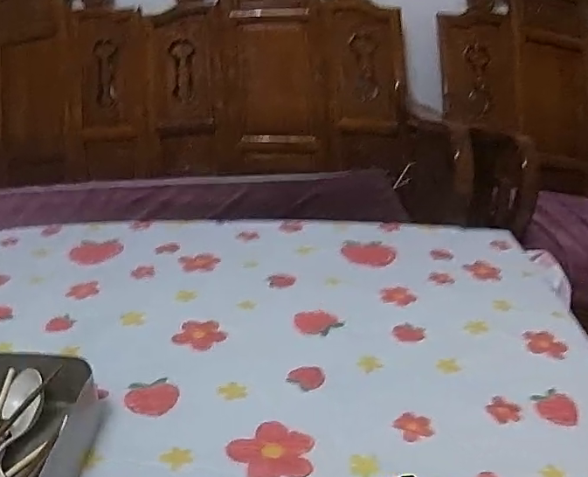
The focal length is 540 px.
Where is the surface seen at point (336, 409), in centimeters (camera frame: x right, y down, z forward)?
(4.0, 14.4, 44.9)

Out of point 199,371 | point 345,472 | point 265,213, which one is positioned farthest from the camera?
point 265,213

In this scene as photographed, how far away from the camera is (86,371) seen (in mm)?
412

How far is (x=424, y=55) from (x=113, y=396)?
131.9 centimetres

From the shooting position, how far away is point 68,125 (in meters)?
1.431

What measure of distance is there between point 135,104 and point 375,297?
104.6 cm

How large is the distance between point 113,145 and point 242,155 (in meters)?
0.363

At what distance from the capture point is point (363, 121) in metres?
1.421

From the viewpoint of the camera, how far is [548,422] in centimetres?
43.8

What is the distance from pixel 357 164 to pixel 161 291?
0.909m

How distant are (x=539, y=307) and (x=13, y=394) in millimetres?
599

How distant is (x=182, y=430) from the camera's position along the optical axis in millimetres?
416

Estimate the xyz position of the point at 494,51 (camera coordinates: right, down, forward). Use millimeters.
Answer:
(583, -534, 1384)

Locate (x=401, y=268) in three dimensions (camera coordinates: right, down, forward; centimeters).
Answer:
(14.3, 3.6, 70.6)

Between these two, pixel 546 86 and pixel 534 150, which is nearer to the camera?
pixel 534 150

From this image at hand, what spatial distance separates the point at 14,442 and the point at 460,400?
393 mm

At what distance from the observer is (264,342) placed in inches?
21.25

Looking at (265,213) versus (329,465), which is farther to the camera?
(265,213)

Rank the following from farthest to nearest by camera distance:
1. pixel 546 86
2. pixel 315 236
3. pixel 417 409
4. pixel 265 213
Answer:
pixel 546 86, pixel 265 213, pixel 315 236, pixel 417 409

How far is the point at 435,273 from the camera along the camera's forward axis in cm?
69.5

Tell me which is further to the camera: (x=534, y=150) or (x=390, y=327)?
(x=534, y=150)

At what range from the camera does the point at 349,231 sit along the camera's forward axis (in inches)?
31.95

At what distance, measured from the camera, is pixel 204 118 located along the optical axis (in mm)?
1428
